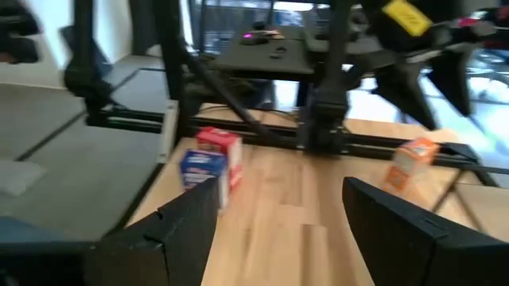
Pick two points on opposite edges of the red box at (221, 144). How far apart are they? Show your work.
Physical size ≈ 11.4 cm
Endpoints: (207, 127), (241, 170)
Size in pixels = √((241 - 207)² + (170 - 127)²) = 55 px
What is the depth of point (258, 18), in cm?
147.7
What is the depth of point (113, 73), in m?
3.18
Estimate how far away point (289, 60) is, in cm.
100.0
